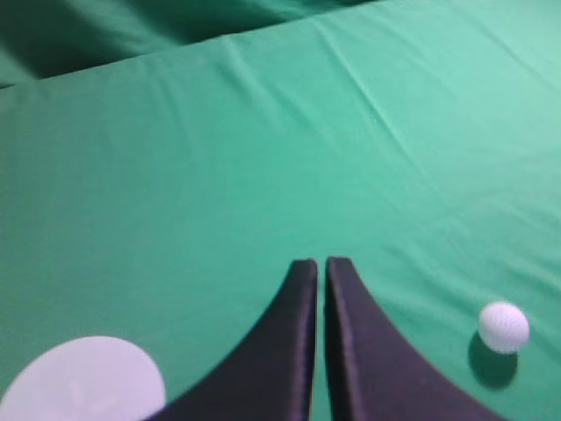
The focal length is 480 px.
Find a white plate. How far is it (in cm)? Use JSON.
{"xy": [85, 382], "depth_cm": 38.3}
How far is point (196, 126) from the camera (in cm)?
56.9
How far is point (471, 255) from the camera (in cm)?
47.3
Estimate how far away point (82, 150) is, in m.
0.54
